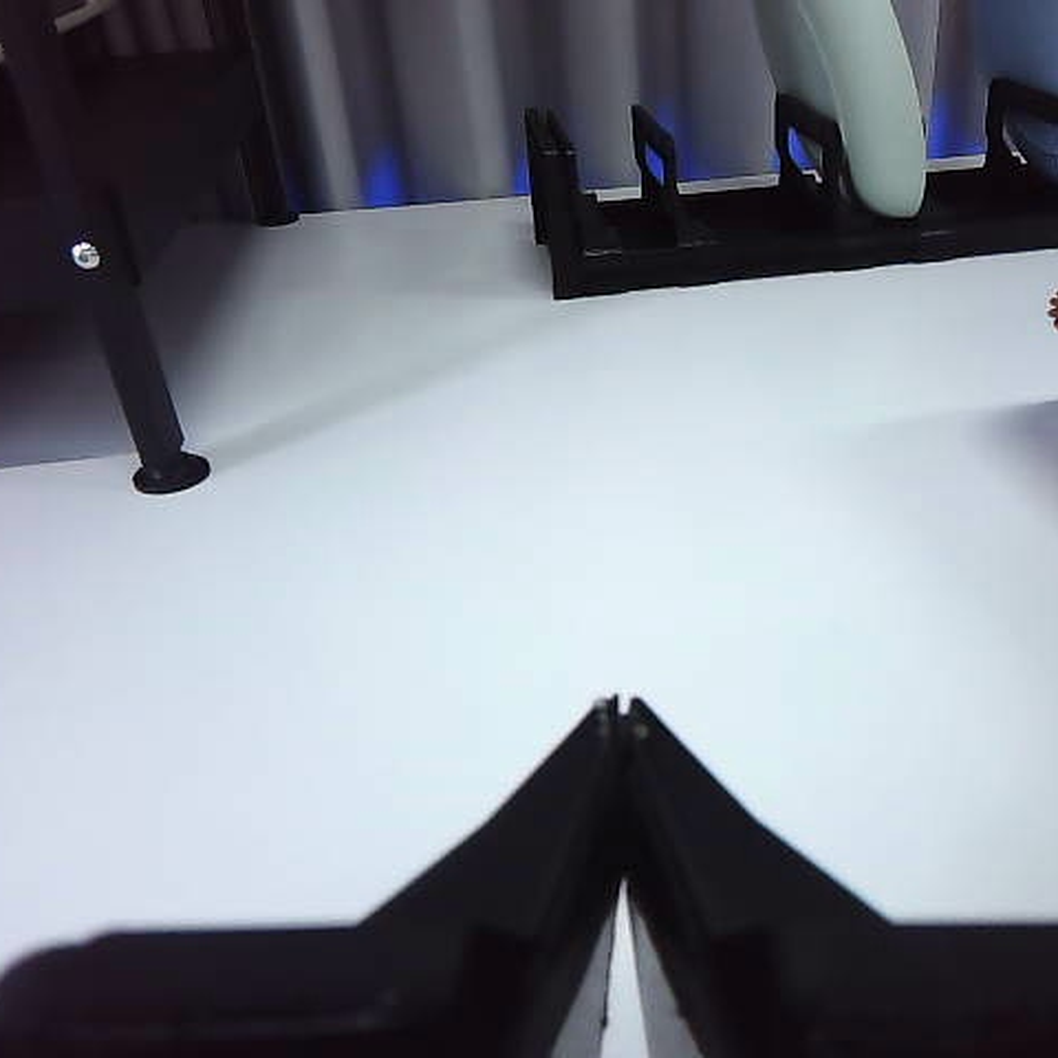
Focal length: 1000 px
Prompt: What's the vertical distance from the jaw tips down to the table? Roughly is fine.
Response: 107mm.

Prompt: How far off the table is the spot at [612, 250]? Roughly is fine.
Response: 21mm.

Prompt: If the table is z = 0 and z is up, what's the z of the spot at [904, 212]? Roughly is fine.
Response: 31mm.

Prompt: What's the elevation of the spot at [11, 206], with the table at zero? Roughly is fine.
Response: 116mm.

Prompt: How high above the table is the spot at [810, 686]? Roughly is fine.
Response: 0mm.

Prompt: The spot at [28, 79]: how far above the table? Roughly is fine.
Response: 153mm.

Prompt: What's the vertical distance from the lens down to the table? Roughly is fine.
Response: 203mm.

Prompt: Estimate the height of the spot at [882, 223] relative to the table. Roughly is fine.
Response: 22mm.

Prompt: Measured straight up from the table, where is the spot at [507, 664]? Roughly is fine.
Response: 0mm.

